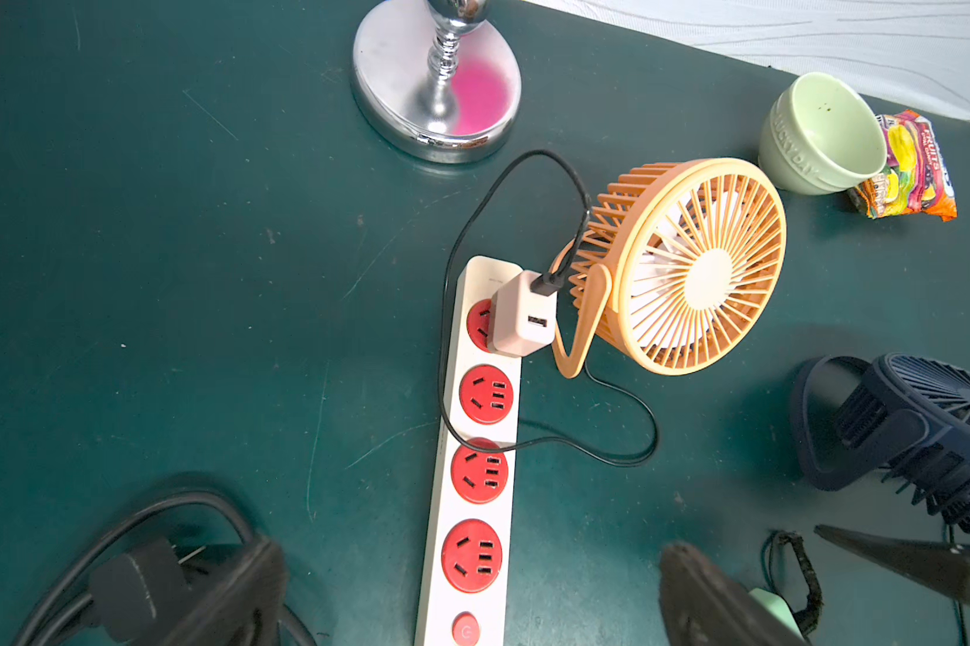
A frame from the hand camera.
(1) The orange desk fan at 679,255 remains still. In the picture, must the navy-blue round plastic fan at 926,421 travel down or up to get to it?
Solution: up
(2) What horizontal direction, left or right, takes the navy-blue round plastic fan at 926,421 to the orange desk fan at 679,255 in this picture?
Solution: left
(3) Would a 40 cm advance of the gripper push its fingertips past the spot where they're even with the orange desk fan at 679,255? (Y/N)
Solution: Y
